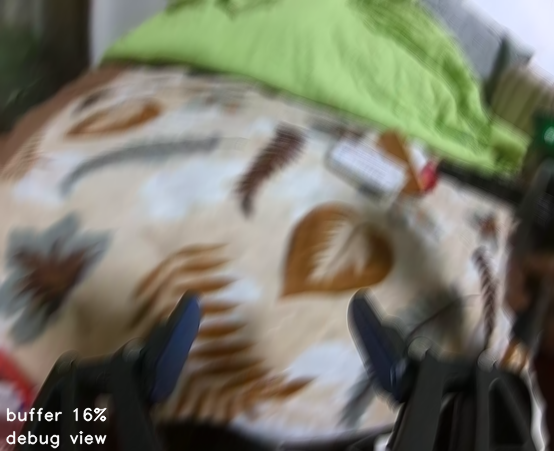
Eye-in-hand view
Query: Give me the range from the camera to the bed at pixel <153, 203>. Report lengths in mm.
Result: Around 238 millimetres
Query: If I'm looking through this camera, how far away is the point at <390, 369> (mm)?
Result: Around 69 millimetres
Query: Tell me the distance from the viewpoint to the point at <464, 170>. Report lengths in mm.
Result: Around 206 millimetres
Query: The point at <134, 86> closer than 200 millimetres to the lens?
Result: No
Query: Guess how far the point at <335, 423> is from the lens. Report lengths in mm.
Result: Around 165 millimetres
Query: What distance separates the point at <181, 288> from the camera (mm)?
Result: Around 189 millimetres
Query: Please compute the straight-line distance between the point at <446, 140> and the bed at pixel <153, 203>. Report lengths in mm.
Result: Around 702 millimetres
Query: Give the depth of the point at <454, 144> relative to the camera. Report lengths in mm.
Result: Around 561 millimetres
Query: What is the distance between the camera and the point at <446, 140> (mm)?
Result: Around 558 millimetres
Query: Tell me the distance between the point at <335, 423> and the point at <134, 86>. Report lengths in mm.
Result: Around 613 millimetres
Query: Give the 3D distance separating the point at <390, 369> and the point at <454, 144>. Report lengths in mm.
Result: Around 726 millimetres
